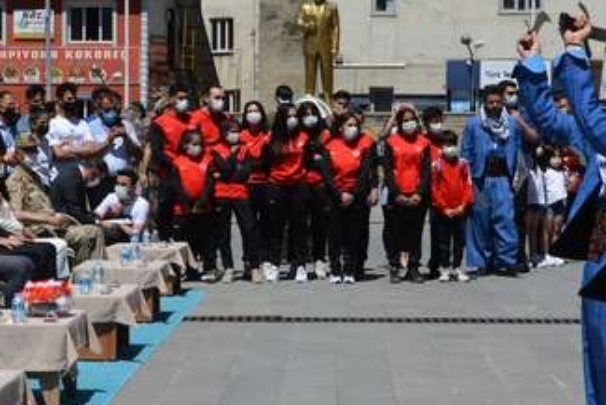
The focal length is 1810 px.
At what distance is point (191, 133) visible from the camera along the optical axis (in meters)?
20.2

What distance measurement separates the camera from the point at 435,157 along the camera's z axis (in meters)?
20.5

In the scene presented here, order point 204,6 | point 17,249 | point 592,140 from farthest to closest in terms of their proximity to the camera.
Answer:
point 204,6, point 17,249, point 592,140

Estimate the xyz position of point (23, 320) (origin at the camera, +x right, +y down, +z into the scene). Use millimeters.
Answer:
(-1770, 744, 11391)

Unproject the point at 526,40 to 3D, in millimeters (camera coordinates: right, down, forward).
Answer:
(1051, -763, 8583)

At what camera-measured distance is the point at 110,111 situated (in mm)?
21832

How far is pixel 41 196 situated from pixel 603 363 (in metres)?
10.5

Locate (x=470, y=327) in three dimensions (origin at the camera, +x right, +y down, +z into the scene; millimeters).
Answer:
(1478, 1102, 16066)

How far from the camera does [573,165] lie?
23.6m

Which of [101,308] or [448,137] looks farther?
[448,137]

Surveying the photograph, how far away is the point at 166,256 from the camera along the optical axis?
1758 cm

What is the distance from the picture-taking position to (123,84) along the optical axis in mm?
57537

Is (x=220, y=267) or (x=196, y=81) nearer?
(x=220, y=267)

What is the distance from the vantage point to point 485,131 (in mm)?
21738

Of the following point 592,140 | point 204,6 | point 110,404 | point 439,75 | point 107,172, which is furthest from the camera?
point 204,6

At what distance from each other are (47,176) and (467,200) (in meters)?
4.68

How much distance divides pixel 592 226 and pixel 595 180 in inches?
8.9

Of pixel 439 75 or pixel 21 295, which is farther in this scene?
pixel 439 75

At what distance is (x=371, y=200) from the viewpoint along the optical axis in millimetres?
20192

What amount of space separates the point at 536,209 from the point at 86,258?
678 centimetres

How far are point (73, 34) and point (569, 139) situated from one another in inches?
2033

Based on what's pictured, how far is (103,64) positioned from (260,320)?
43.3 m

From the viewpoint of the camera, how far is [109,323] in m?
13.4
